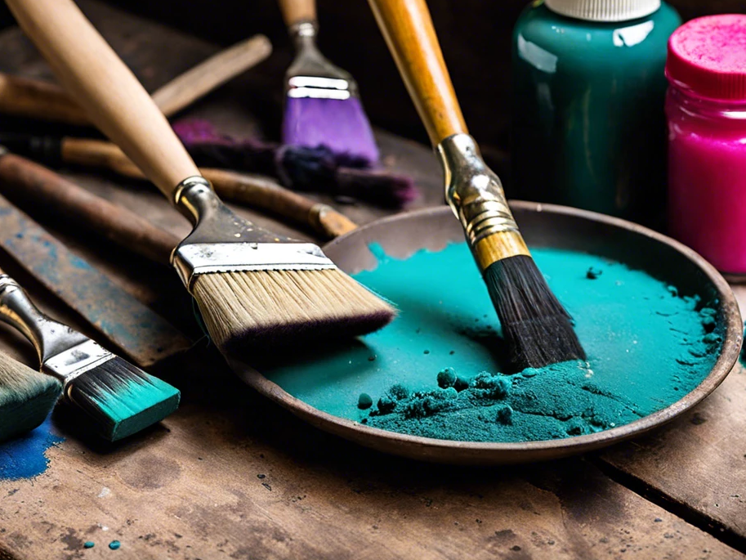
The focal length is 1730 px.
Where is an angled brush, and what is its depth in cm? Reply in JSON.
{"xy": [220, 239], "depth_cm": 65.9}
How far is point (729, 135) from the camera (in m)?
0.689
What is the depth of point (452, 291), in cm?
69.3
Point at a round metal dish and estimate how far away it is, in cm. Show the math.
Location: (538, 236)
Edge pixels: (236, 372), (725, 284)
Apparent size = sqrt((725 - 236)^2 + (372 - 284)^2) = 497 px
Physical size: about 19.9 cm
Depth = focal length * physical size / apparent size = 1730 * 19.9 / 497 = 69.3 cm
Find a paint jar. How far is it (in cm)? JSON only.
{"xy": [594, 68], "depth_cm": 71.7}
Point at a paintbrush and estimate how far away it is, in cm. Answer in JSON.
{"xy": [204, 152], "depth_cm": 80.3}
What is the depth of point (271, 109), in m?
0.856
